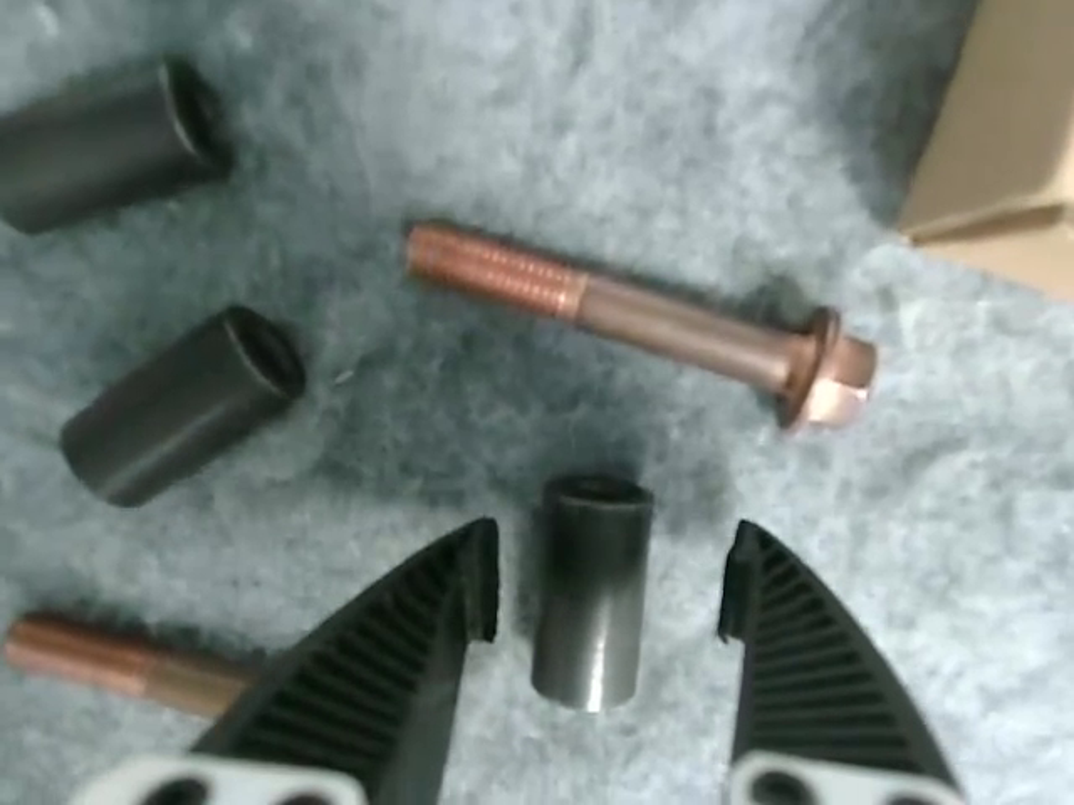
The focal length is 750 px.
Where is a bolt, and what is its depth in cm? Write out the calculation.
Location: (653, 319)
Opposite edges: (450, 288), (871, 382)
Span in pixels = sqrt((871 - 450)^2 + (382 - 288)^2) = 431 px
Physical span ≈ 6.4 cm
Depth = focal length * physical span / span in pixels = 750 * 6.4 / 431 = 11.1 cm
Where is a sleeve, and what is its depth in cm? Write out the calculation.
Location: (591, 589)
Opposite edges: (583, 710), (600, 475)
Span in pixels = sqrt((600 - 583)^2 + (710 - 475)^2) = 236 px
Physical span ≈ 3.6 cm
Depth = focal length * physical span / span in pixels = 750 * 3.6 / 236 = 11.4 cm
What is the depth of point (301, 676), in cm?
8.5
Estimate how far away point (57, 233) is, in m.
0.123
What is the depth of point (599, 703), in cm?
11.8
